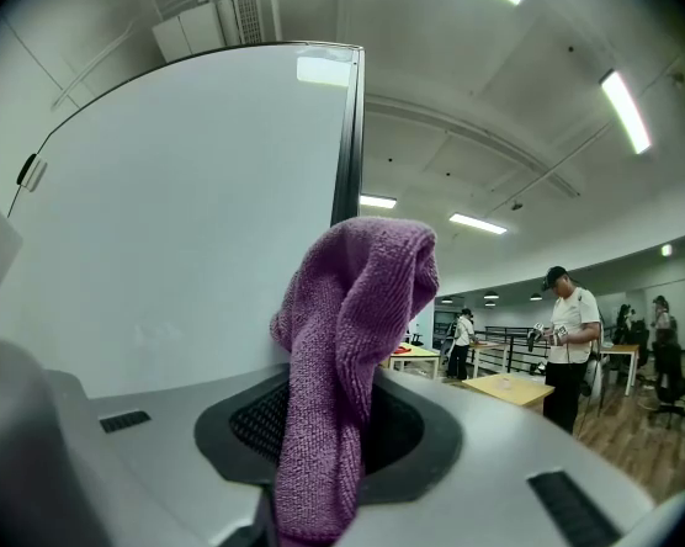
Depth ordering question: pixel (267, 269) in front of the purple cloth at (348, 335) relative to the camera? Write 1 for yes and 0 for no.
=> 0
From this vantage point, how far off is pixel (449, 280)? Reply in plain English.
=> About 4767 mm.
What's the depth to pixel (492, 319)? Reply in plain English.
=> Depth: 4064 mm.
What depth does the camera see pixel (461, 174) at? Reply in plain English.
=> Estimated at 2560 mm.
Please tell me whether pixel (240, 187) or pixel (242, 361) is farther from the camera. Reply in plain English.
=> My answer is pixel (240, 187).
